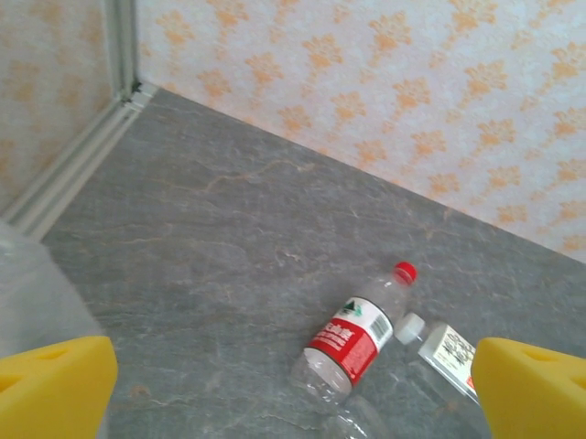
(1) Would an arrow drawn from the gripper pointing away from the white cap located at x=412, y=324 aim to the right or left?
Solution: left
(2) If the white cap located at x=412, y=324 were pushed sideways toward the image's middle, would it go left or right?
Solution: left
